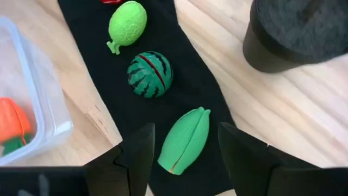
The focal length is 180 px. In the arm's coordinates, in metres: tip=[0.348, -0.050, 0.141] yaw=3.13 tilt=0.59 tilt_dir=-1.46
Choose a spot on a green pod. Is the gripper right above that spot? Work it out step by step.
Green pod: at (186, 141)
Where the gripper would land: (188, 135)
Offset right in the picture ≈ -0.003 m
Offset up in the picture ≈ -0.007 m
Picture right, in the arm's axes = (cos(yaw), sin(yaw)) = (cos(3.13), sin(3.13)) = (-1.000, 0.012)
Picture up, in the arm's axes = (-sin(yaw), cos(yaw)) = (-0.012, -1.000)
Move = offset right · picture right + offset up · picture up = -0.003 · (-1.000, 0.012) + (-0.007) · (-0.012, -1.000) = (0.003, 0.007) m
New position = tip + move = (0.348, -0.050) + (0.003, 0.007) = (0.351, -0.043) m
Length of the move = √(0.003² + 0.007²) = 0.008 m
Lined up (within 0.02 m)? 0.008 < 0.02, so yes
